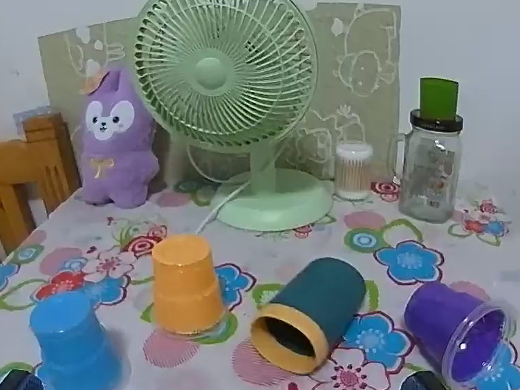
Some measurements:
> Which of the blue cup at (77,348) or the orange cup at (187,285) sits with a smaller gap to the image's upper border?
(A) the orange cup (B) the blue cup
A
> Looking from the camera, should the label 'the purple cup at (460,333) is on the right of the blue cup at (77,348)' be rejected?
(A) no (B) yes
A
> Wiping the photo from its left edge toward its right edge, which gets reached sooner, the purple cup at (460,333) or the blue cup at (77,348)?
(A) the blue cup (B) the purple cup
A
